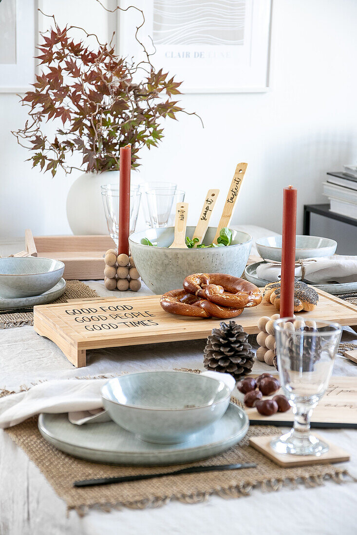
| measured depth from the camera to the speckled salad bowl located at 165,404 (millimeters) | 1225 |
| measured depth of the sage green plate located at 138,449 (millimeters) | 1160 |
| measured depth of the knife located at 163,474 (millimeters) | 1128 |
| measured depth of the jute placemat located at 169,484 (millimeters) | 1109 |
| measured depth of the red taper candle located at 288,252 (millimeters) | 1540 |
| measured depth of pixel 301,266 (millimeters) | 1957 |
